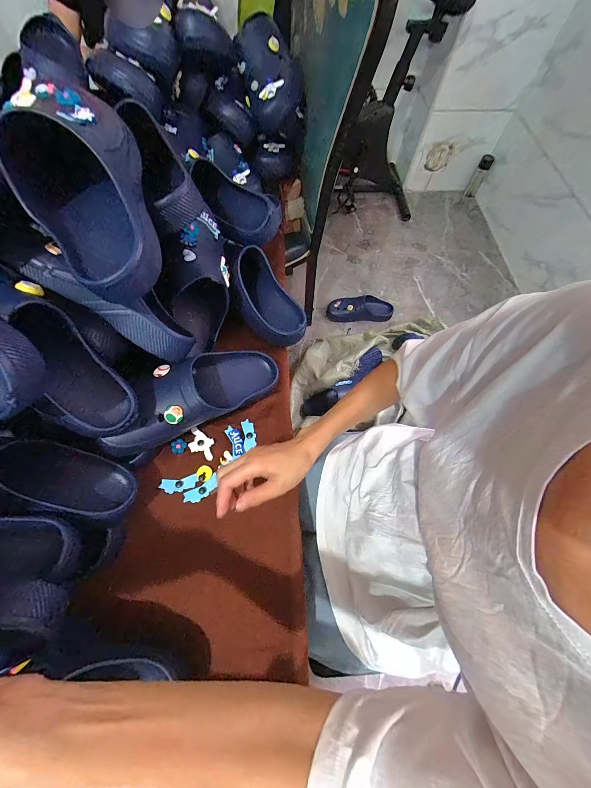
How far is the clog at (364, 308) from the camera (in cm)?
133.7
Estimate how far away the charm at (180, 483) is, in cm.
45.8
